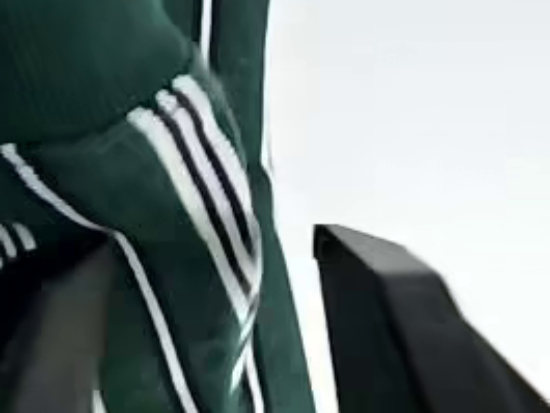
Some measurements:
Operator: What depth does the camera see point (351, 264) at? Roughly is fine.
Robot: ~9 cm
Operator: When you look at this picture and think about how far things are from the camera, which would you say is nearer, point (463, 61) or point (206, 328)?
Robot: point (206, 328)
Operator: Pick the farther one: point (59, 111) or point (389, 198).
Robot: point (389, 198)
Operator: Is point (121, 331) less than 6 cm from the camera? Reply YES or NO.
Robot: NO
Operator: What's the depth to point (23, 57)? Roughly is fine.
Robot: ~9 cm
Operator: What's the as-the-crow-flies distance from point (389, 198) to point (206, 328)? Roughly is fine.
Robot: ~8 cm
